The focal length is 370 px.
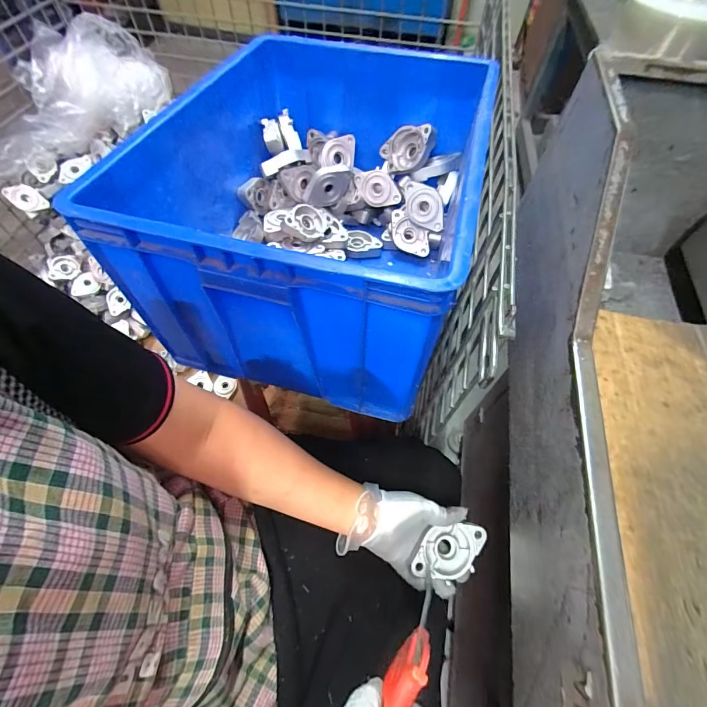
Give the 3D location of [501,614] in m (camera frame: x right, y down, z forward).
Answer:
(0.313, 0.555, 0.783)

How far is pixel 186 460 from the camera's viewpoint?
354 millimetres

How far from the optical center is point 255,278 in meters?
0.359

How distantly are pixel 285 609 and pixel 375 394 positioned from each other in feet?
0.891

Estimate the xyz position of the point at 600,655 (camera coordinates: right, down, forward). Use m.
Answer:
(0.149, 0.182, 0.222)

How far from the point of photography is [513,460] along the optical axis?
410mm

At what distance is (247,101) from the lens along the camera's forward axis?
0.628m

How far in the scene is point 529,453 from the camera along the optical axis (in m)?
0.373

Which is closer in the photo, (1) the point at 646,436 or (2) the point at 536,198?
(1) the point at 646,436

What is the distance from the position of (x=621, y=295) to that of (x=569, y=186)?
0.768ft

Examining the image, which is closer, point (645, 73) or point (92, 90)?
point (645, 73)

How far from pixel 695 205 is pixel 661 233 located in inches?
2.05

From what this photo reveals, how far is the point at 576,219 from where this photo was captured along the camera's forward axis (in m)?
0.366

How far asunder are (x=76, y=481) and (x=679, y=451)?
1.417ft

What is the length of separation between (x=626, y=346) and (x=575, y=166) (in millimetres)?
200

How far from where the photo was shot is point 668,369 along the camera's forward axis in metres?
0.342

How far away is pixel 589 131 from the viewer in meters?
0.378

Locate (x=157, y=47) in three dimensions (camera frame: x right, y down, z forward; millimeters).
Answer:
(-555, -868, 1045)

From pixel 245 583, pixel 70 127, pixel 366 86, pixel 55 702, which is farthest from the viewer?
pixel 70 127

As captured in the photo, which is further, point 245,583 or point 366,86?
point 366,86

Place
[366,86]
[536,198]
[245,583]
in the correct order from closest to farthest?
[245,583]
[536,198]
[366,86]

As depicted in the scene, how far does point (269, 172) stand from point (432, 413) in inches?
20.35

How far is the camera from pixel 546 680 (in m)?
0.269
